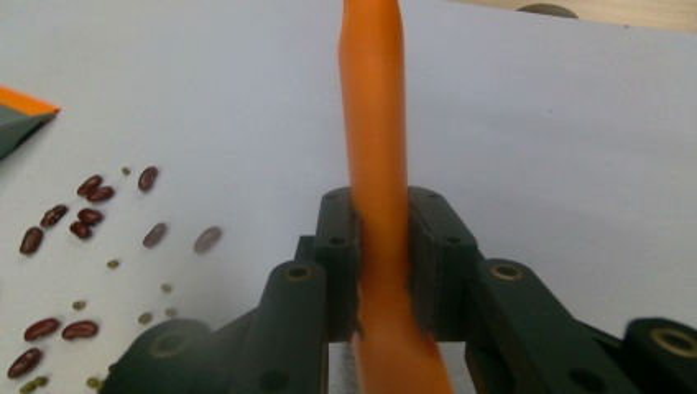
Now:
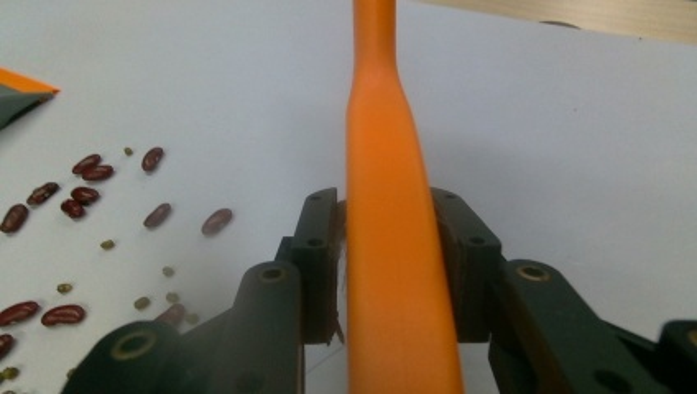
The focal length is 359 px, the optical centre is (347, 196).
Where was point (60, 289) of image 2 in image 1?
[75, 306]
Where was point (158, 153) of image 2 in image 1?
[153, 172]
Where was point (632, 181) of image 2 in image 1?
[599, 186]
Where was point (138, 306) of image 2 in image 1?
[142, 321]
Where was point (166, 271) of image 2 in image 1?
[165, 288]
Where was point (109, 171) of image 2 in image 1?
[109, 192]
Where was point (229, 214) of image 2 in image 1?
[218, 231]
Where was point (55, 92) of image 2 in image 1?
[56, 112]
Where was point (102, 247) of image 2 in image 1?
[108, 266]
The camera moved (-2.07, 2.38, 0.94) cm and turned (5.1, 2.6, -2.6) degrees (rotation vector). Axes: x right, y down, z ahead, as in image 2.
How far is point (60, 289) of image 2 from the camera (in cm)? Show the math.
Same point in image 1: (75, 306)
Lens distortion: small
Without the rotation = (75, 306) rotated by (-5.1, -2.6, 2.6) degrees = (33, 333)
Parallax in y = 333 - 289 = 44 px
Pixels from centre = 333 - 196 = 137 px
Depth = (focal length * move down - pixels from centre * move ahead) / parallax = (359 * 2.38 - 137 * 0.94) / 44 = (854.42 - 128.78) / 44 = 725.64 / 44 = 16.5 cm
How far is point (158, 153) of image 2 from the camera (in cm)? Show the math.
Same point in image 1: (153, 172)
Lens distortion: small
Without the rotation = (153, 172) rotated by (-5.1, -2.6, 2.6) degrees = (133, 194)
Parallax in y = 194 - 153 = 41 px
Pixels from centre = 194 - 196 = -2 px
Depth = (focal length * move down - pixels from centre * move ahead) / parallax = (359 * 2.38 - (-2) * 0.94) / 41 = (854.42 - (-1.88)) / 41 = 856.3 / 41 = 20.9 cm
